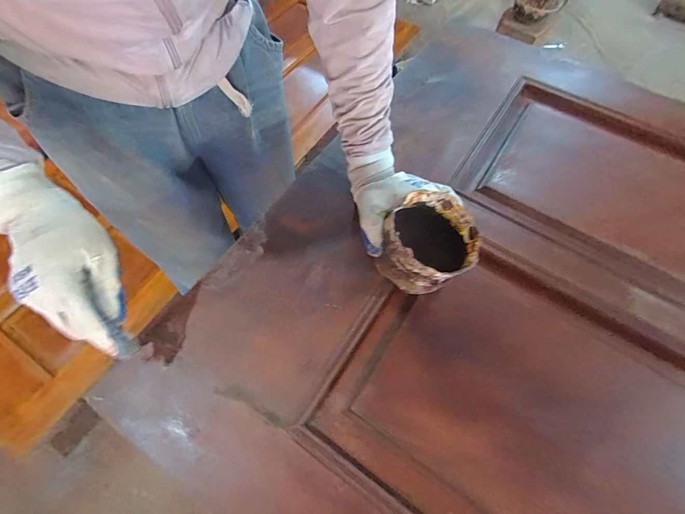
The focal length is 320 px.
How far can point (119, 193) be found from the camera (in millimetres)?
489

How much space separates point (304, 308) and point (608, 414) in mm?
323

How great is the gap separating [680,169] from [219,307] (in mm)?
631

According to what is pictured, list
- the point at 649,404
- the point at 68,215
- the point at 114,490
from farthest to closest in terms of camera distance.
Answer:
the point at 114,490 → the point at 649,404 → the point at 68,215

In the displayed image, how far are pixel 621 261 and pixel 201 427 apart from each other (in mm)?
502

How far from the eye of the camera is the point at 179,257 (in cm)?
64.1

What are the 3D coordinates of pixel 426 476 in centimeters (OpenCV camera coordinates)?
(7.7, 20.3, 29.2)

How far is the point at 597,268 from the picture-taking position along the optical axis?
0.382 metres

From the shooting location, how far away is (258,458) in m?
0.288

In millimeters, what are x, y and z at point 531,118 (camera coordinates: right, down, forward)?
(311, -228, 523)

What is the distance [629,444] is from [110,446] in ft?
3.986

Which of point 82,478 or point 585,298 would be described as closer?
point 585,298

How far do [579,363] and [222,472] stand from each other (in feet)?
1.219

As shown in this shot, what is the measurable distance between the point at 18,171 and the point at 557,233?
1.841ft

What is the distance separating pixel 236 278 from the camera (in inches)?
14.60

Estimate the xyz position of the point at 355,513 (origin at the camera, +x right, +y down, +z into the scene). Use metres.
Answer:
(0.011, 0.220, 0.272)

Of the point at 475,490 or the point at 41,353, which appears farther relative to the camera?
the point at 41,353

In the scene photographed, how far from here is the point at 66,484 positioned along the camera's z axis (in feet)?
2.940

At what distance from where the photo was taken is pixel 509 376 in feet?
1.075

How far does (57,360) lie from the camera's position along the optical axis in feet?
3.015

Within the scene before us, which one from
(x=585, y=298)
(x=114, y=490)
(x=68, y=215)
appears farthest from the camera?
(x=114, y=490)

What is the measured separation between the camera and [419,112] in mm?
510

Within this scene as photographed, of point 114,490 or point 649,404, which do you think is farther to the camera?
point 114,490
